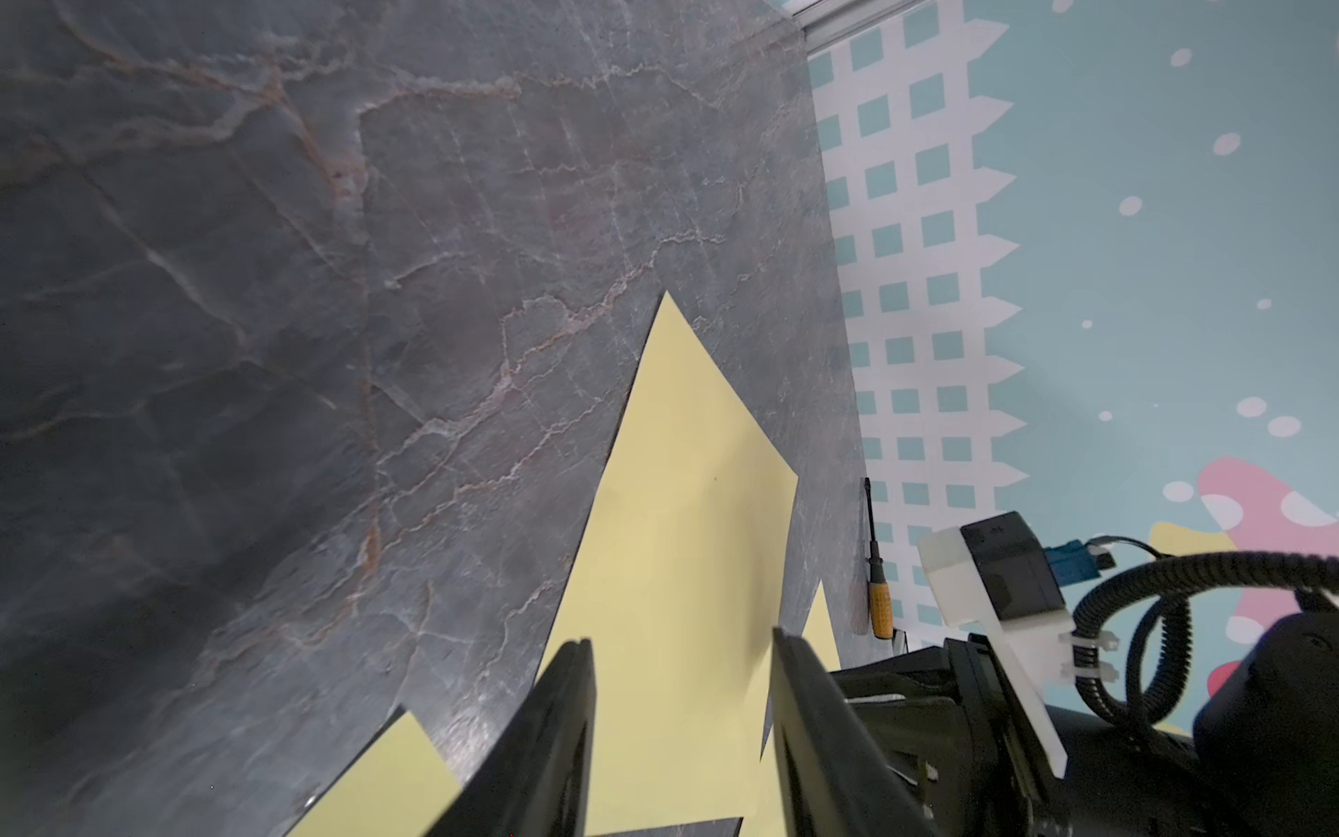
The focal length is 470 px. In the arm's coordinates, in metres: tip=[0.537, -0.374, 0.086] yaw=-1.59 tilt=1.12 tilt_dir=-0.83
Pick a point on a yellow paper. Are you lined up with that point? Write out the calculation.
Yellow paper: pixel (671, 597)
Where the gripper would land if lowered vertically: (481, 627)
Gap right in the picture ≈ 0.095 m
Gap up in the picture ≈ -0.006 m (measured parallel to the ground, though from here the point appears above the landing spot)
Picture right, in the arm's axes = (cos(yaw), sin(yaw)) = (cos(-1.59), sin(-1.59)) = (-0.019, -1.000)
Picture up, in the arm's axes = (-sin(yaw), cos(yaw)) = (1.000, -0.019)
Move = gap right × picture right + gap up × picture up = 0.095 × (-0.019, -1.000) + (-0.006) × (1.000, -0.019) = (-0.008, -0.095) m
Goal = tip + move = (0.537, -0.374) + (-0.008, -0.095) = (0.529, -0.469) m
Length of the move = √((-0.008)² + (-0.095)²) = 0.095 m
Lined up (within 0.02 m)? 0.095 ≥ 0.02, so no
